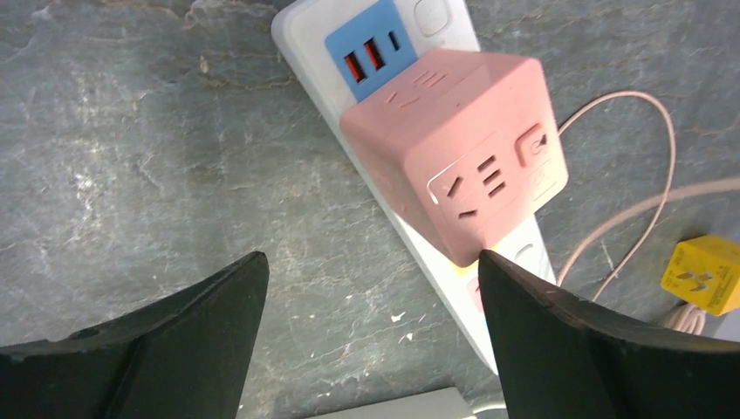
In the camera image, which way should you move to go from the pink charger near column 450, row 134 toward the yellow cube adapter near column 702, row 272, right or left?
right
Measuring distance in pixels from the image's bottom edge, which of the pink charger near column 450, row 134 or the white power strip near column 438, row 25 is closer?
the pink charger
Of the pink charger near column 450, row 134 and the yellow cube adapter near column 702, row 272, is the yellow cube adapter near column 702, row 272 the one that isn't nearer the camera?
yes
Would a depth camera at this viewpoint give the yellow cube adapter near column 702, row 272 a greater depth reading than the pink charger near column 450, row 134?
yes
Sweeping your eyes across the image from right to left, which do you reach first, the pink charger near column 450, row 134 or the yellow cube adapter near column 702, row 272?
the yellow cube adapter
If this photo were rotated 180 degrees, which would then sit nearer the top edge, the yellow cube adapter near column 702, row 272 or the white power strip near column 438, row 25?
the yellow cube adapter
